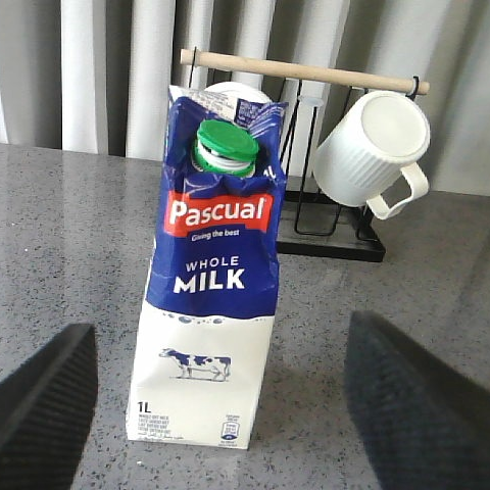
> To get the cup seen at (x=378, y=143) to the horizontal middle of the wrist-camera image, which way does it need to be moved sideways?
left
> right or left: where does the green cap seen at (x=221, y=137) have to go to get to the cup seen at (x=378, y=143)?
right
> Is the cup seen at (x=378, y=143) slimmer than 15 cm?
yes
> Camera-relative depth: does the cup seen at (x=378, y=143) move closer or farther to get to the green cap seen at (x=221, y=137)?
closer
